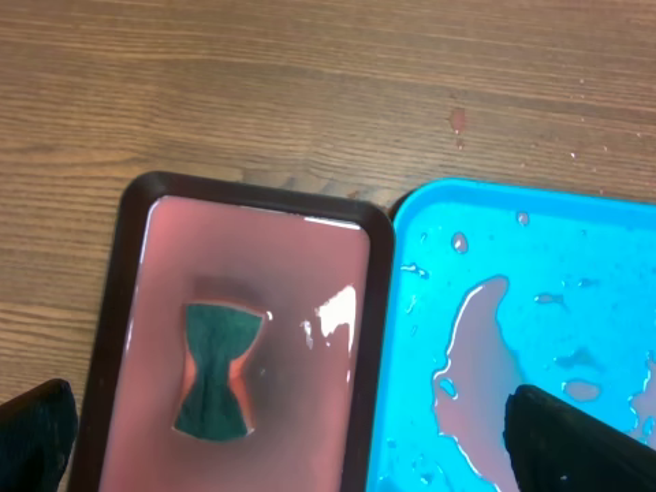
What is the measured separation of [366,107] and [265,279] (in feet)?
0.520

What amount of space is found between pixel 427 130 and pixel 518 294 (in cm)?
14.5

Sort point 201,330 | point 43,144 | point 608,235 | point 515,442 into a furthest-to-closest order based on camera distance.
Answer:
point 608,235, point 43,144, point 201,330, point 515,442

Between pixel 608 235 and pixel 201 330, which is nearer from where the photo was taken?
pixel 201 330

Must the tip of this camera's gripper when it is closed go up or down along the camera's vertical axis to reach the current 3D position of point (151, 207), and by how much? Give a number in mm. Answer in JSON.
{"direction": "up", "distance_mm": 63}

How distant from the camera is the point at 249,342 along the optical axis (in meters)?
0.300

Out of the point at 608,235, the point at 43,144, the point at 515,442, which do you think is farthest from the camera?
the point at 608,235

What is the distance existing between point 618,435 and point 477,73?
1.154ft

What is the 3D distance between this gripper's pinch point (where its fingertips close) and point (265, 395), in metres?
0.237

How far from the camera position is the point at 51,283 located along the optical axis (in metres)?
0.312

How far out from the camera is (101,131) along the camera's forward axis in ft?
1.086

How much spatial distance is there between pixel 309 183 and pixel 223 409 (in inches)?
6.89

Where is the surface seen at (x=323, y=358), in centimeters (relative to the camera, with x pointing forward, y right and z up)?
(32.5, -0.4, -8.2)

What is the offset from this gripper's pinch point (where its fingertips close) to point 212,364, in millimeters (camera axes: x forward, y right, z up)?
(199, -69, -46)

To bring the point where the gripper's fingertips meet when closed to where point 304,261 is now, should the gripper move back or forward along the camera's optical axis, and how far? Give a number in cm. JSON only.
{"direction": "forward", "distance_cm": 23.7}

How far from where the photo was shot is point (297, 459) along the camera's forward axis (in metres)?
0.315

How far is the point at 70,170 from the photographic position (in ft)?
1.064

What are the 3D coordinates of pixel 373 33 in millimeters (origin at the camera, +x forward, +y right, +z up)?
(366, 37, 174)

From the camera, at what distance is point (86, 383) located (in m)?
0.289

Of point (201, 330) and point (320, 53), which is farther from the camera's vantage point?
point (320, 53)

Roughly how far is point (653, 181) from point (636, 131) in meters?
0.042

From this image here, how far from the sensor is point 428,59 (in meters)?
0.369

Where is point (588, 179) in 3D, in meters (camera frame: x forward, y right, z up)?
(0.371, 0.207, 0.053)

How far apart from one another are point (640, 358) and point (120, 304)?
390 mm

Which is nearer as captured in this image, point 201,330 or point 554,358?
point 201,330

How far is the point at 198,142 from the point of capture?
33.8 cm

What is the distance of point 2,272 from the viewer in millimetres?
309
